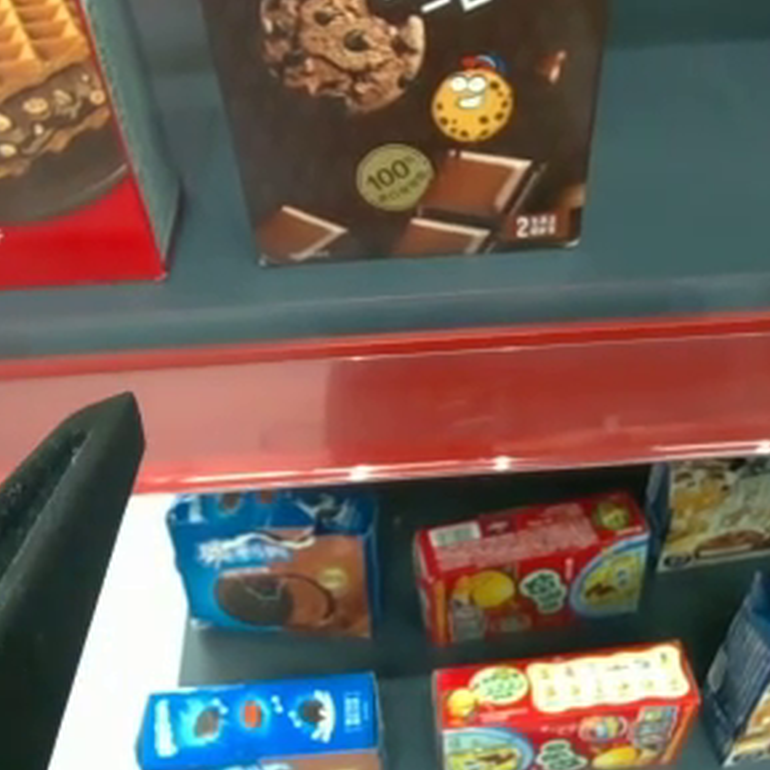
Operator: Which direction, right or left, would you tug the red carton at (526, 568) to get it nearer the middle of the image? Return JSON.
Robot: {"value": "left"}
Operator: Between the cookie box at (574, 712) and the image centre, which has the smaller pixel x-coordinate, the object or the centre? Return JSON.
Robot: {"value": "the centre"}
